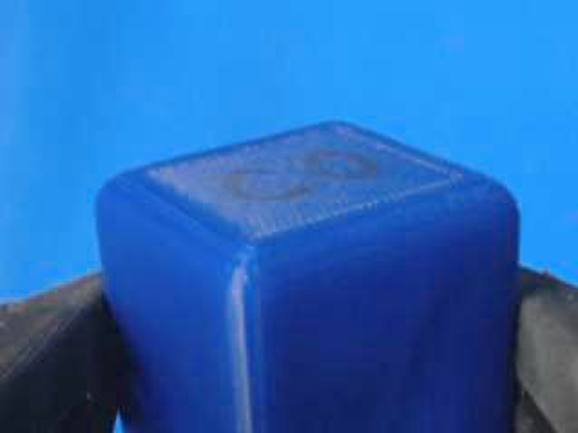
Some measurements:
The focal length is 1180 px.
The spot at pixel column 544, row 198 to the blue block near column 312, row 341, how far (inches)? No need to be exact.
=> ~10 inches
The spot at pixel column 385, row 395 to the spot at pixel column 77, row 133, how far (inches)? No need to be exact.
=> ~10 inches
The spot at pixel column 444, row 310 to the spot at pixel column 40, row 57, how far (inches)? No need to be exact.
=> ~10 inches
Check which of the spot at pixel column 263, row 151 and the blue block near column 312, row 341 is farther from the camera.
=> the spot at pixel column 263, row 151
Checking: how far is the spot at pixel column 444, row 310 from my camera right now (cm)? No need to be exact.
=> ~13 centimetres
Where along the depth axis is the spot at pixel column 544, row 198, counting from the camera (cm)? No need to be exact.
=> ~36 centimetres
